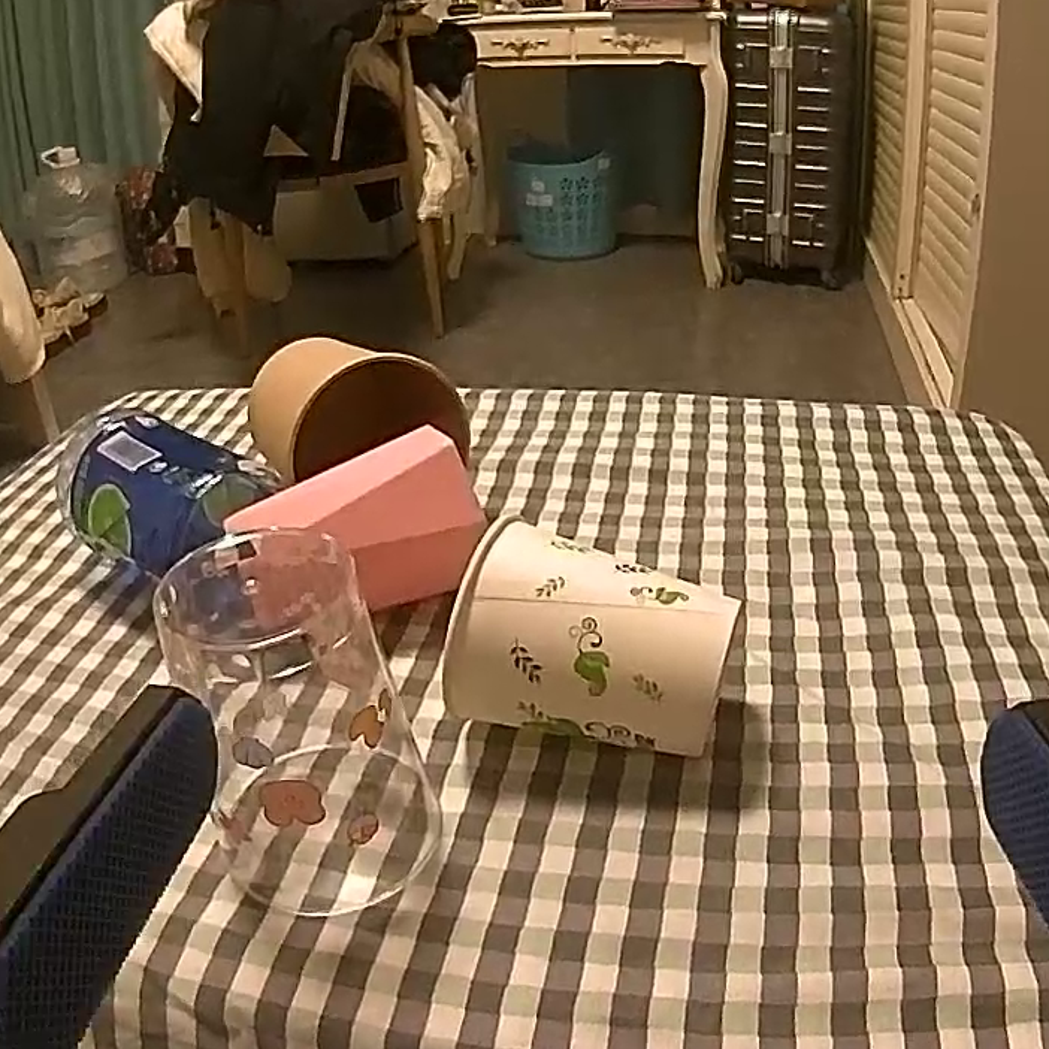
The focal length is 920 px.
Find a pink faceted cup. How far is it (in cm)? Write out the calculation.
Position in the image: (381, 529)
Edges: (333, 468), (395, 606)
Apparent span = sqrt((395 - 333)^2 + (606 - 468)^2) = 151 px
True span ≈ 5.8 cm
Distance from the camera = focal length * true span / apparent span = 920 * 5.8 / 151 = 35.3 cm
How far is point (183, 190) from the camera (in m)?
1.802
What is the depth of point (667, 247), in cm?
267.0
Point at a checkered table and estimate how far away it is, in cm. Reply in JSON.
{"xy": [755, 1000], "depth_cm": 20.3}
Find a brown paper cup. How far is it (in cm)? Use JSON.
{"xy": [351, 410], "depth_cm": 39.2}
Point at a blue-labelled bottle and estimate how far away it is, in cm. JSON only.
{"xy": [142, 492], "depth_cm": 33.7}
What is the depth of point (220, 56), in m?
1.474
